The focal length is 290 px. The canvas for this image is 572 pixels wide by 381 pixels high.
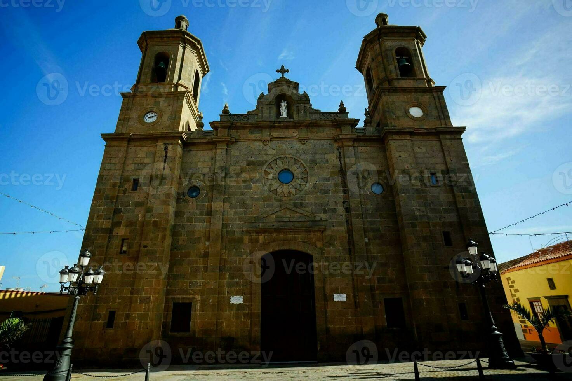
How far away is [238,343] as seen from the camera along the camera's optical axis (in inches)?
535

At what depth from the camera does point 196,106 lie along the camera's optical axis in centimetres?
2183

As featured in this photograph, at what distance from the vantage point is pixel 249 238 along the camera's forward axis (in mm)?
15422

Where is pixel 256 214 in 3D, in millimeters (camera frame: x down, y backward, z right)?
(1298, -15945, -1604)

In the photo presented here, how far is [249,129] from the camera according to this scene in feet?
59.2

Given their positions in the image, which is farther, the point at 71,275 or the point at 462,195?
the point at 462,195

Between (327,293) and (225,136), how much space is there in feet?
34.6

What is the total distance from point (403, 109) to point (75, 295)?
1895cm

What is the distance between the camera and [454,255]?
14.7 m

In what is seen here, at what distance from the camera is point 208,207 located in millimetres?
16125

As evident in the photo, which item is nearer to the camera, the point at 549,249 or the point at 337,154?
the point at 337,154

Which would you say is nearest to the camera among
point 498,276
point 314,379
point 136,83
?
point 314,379

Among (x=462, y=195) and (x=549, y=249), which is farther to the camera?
(x=549, y=249)

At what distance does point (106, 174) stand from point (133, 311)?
304 inches

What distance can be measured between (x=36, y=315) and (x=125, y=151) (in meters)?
11.5

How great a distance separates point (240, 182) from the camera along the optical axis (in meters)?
16.7

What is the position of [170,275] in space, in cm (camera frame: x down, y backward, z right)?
(428, -1479, -581)

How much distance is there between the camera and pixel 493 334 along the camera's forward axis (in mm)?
10672

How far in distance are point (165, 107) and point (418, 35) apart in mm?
18395

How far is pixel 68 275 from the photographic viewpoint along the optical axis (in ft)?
34.0

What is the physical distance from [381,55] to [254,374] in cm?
2048

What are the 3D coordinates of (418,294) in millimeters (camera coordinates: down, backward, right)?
(4907, -13805, 6214)

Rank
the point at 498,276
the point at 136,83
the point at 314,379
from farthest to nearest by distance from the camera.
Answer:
the point at 136,83, the point at 498,276, the point at 314,379
